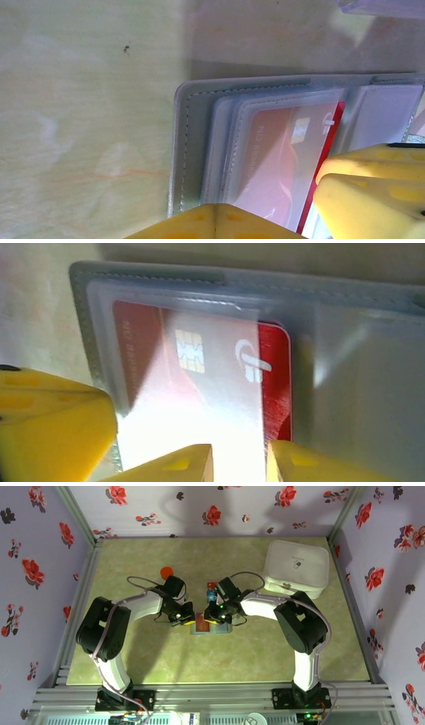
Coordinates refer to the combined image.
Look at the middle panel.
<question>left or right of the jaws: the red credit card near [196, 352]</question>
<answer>left</answer>
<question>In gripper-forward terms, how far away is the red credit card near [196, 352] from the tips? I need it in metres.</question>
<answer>0.016</answer>
